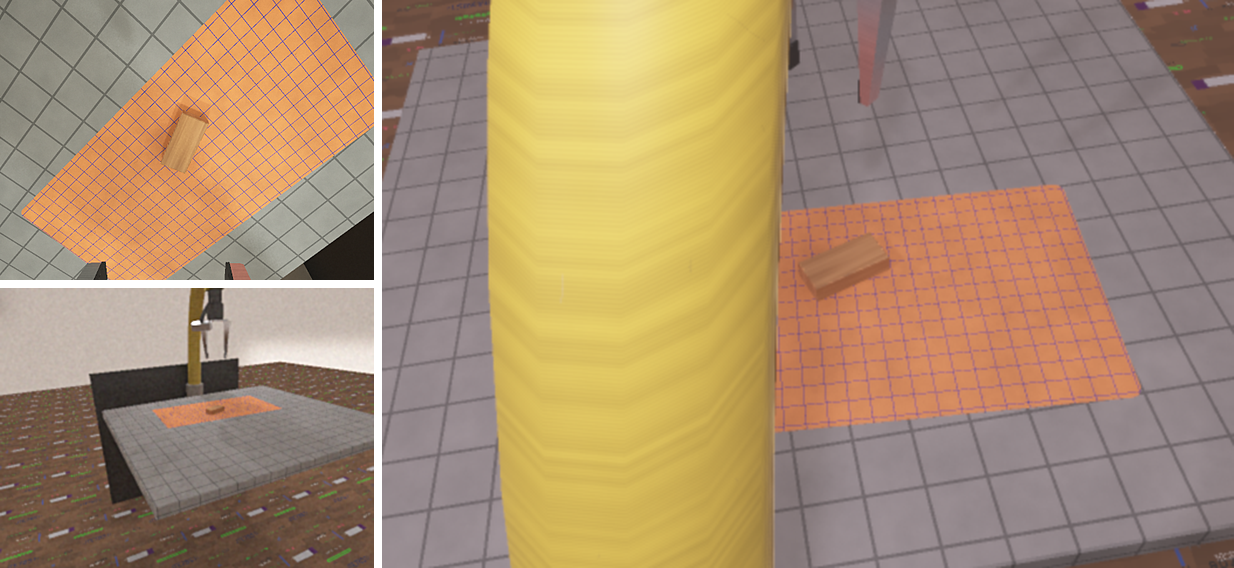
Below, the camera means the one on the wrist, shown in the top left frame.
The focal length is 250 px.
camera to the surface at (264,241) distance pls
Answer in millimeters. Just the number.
373

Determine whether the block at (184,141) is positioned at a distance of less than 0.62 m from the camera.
yes

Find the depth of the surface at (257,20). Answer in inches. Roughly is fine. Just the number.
11

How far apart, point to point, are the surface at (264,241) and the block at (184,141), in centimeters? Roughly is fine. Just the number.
21

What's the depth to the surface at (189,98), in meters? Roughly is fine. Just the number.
0.30

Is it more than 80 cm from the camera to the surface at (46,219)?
no

